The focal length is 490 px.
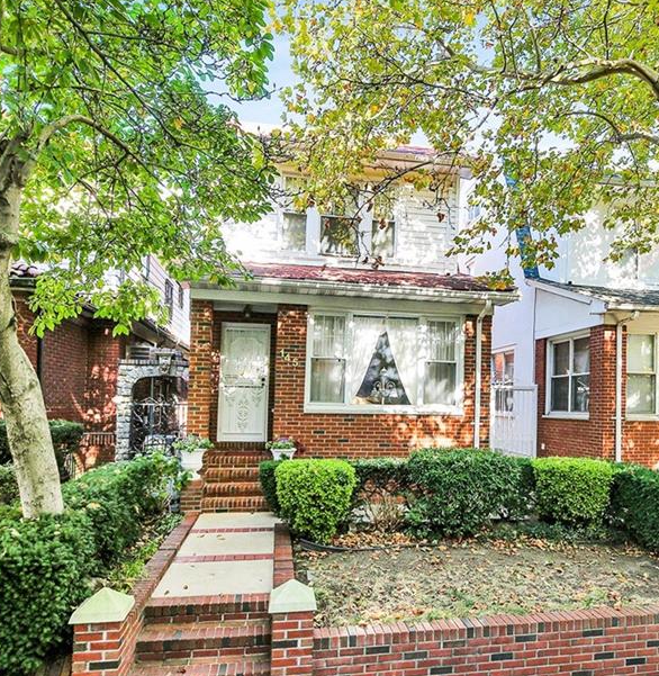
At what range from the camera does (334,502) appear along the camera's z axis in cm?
606

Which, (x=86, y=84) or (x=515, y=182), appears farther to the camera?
(x=515, y=182)

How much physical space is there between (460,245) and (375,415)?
3287mm

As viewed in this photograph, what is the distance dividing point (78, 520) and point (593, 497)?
6136mm

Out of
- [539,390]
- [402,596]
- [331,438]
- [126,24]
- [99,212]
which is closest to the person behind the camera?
[126,24]

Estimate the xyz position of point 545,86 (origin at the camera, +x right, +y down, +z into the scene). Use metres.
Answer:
(2.65, -3.10, 5.89)

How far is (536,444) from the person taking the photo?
11830 mm

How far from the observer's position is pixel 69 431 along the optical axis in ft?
27.3

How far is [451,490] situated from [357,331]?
3490 mm

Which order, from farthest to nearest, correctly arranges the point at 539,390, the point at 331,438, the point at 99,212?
the point at 539,390
the point at 331,438
the point at 99,212

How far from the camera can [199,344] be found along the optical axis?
8.08 m

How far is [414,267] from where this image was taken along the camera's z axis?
10.2m

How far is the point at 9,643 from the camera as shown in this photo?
11.1 ft

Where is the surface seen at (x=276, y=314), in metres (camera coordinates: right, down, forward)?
(-0.98, -0.45, 8.87)

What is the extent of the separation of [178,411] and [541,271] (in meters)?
10.2

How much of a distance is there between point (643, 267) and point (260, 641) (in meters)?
11.5

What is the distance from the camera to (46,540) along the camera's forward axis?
11.7 ft

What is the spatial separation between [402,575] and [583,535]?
2.87 metres

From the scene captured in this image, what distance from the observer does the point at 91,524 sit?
13.8 feet

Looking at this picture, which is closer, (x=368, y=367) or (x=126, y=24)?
(x=126, y=24)

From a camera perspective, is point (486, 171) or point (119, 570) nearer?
point (119, 570)

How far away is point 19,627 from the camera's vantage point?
3383 millimetres

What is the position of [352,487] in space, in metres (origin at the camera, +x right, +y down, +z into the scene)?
(0.28, 1.85, 6.18)
